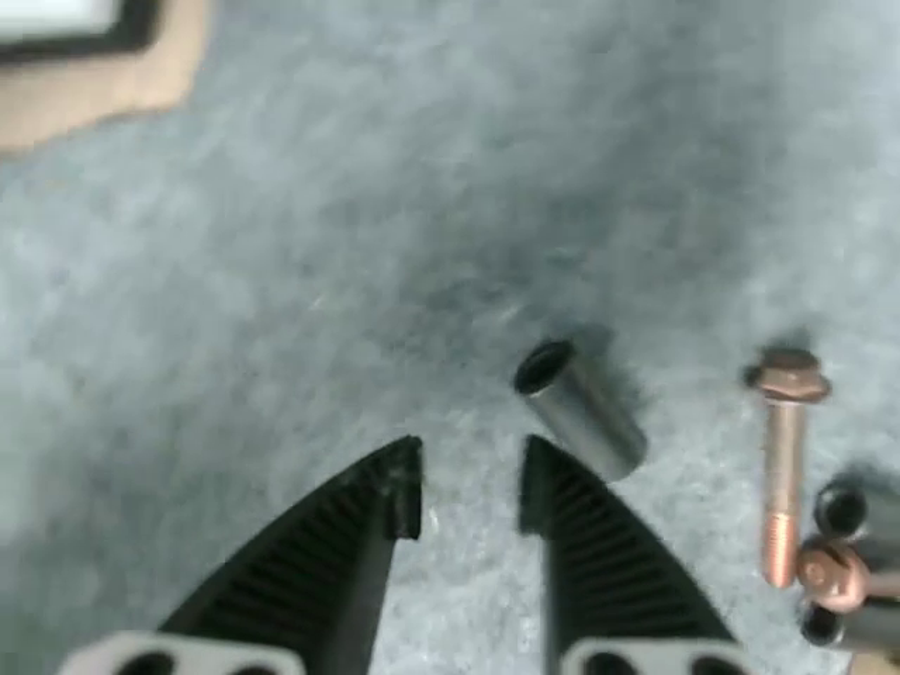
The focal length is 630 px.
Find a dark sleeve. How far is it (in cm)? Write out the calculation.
Location: (580, 408)
Opposite edges: (533, 350), (633, 470)
Span in pixels = sqrt((633 - 533)^2 + (470 - 350)^2) = 156 px
Physical span ≈ 3.9 cm
Distance = focal length * physical span / span in pixels = 630 * 3.9 / 156 = 15.8 cm
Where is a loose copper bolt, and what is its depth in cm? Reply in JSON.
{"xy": [783, 456], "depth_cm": 17.7}
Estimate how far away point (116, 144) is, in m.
0.124
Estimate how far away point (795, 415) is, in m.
0.172
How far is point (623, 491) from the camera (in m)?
0.174
